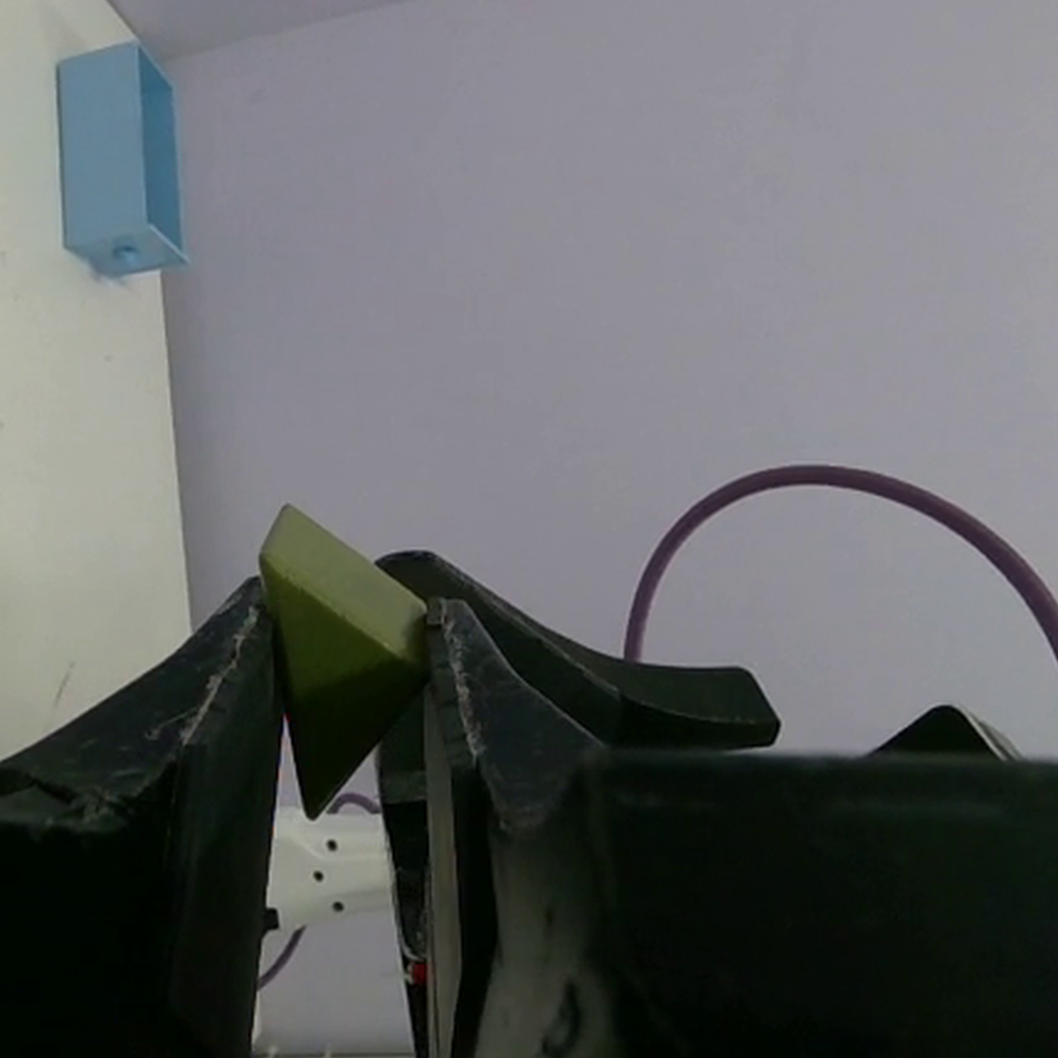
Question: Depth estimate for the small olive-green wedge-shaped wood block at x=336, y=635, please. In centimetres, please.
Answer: 13.1 cm.

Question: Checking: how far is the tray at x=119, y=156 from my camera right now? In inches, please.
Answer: 29.9 in.

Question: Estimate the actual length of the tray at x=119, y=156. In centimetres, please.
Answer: 17.8 cm.

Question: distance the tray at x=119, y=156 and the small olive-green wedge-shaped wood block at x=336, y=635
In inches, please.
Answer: 28.4 in.

